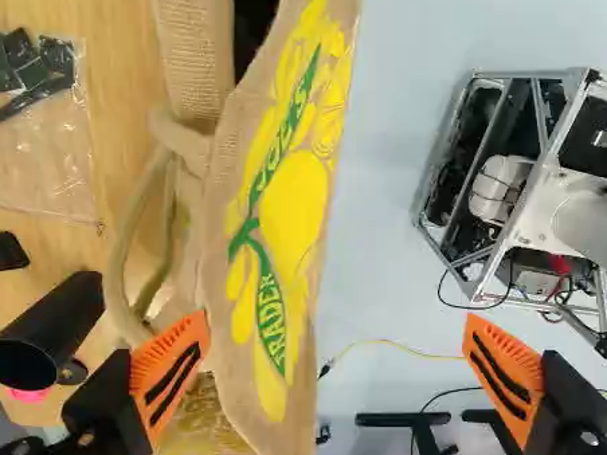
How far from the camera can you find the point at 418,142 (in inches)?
45.72

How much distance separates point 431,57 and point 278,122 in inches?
39.99

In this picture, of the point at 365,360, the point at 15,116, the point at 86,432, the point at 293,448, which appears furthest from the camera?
the point at 365,360

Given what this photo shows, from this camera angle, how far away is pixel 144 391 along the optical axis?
12.4cm

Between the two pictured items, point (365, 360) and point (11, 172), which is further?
point (365, 360)

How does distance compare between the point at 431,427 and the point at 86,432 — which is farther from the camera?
the point at 431,427

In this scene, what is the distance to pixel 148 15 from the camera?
406 millimetres

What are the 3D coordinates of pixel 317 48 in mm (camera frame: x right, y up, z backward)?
(13, 148, -280)

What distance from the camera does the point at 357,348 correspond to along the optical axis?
1.559 metres

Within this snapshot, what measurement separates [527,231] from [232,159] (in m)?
0.710

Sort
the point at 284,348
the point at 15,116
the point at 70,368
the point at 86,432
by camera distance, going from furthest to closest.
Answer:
the point at 70,368, the point at 15,116, the point at 284,348, the point at 86,432

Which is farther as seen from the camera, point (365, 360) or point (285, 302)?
point (365, 360)

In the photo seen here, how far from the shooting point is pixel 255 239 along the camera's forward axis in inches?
11.01

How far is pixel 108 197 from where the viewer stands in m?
0.486

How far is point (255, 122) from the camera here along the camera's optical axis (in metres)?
0.212

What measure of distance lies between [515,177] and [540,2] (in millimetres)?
702

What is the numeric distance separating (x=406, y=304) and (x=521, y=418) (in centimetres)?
143.5

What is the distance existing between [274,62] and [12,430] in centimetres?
104.9

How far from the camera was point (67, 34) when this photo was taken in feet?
1.346

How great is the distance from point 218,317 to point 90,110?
1.196ft

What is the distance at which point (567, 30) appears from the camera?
1024 millimetres

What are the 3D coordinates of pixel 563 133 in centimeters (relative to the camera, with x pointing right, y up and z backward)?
(50.3, 18.4, -59.1)

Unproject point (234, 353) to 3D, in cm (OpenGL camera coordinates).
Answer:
(-5.3, -9.8, -25.1)
